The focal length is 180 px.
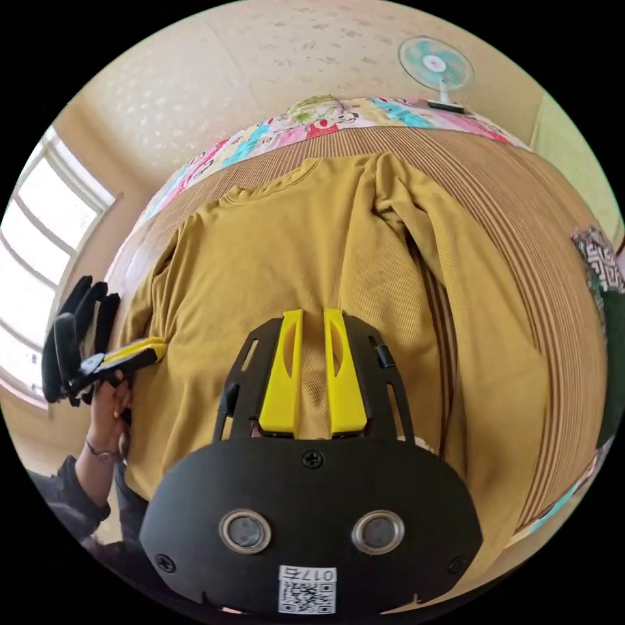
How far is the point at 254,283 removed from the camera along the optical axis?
20.4cm

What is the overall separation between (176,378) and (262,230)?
0.24 metres

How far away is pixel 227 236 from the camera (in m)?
0.26

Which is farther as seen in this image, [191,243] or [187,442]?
[191,243]

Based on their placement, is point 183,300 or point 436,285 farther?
point 183,300

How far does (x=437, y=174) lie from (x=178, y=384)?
0.51 m

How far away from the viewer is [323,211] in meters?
0.22

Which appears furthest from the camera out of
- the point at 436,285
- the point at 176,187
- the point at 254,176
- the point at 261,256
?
the point at 176,187

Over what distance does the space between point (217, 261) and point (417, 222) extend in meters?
0.27

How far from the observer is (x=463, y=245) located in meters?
0.12

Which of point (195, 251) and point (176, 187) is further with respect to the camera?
point (176, 187)

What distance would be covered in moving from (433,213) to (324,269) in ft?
0.44

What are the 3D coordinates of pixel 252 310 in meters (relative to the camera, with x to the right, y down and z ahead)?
(-0.064, -0.008, 0.192)

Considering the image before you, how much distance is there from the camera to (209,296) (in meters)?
0.22

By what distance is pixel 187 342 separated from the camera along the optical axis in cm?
20.7

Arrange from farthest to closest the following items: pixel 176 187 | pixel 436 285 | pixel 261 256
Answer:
pixel 176 187
pixel 261 256
pixel 436 285

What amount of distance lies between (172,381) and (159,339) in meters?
0.07

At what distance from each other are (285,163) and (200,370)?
0.49 metres

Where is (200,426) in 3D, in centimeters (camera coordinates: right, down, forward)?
(-13.1, 12.7, 16.7)

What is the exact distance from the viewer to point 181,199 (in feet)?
1.77

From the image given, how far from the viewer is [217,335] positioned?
0.19 metres

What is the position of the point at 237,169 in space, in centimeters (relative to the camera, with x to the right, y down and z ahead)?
(-24.4, -48.6, 45.3)

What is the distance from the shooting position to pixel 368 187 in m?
0.19
